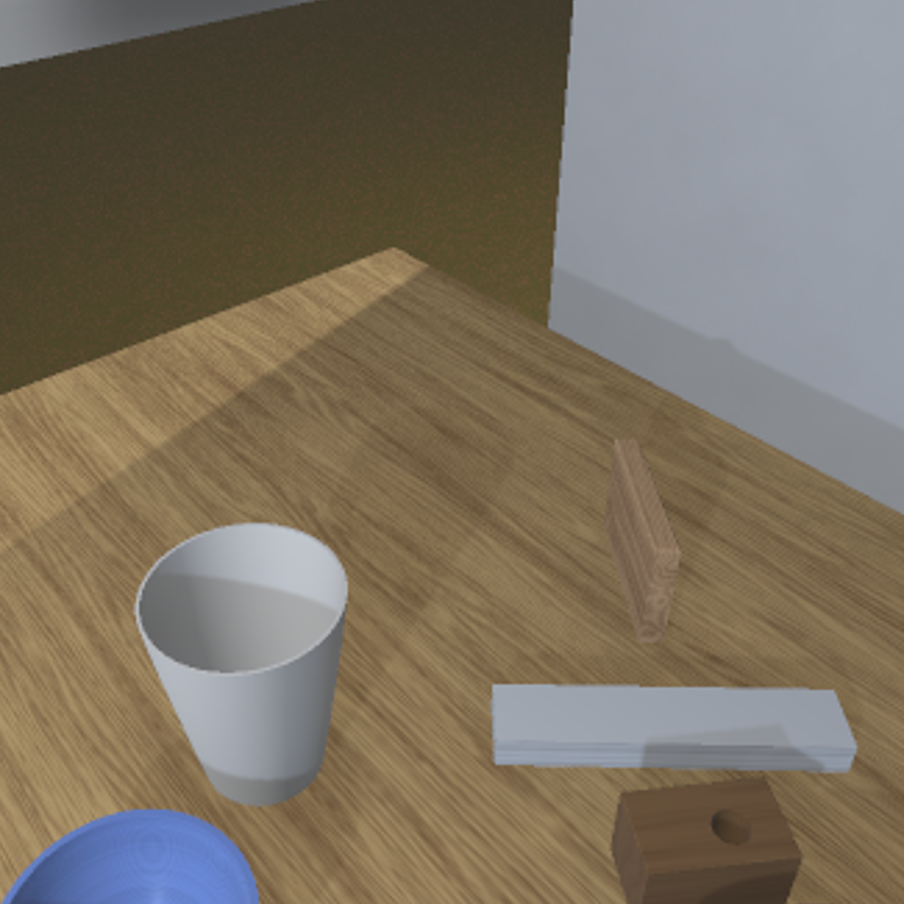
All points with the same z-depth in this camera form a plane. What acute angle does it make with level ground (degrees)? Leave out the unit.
53
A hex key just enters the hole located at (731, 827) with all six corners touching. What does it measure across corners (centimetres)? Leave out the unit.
1.5
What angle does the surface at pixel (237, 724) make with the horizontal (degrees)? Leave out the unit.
82
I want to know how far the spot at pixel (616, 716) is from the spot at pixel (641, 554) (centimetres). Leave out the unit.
8.6
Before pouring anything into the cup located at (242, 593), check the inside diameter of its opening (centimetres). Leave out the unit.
8.4
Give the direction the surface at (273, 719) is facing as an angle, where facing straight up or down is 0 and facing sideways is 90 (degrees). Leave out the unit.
82
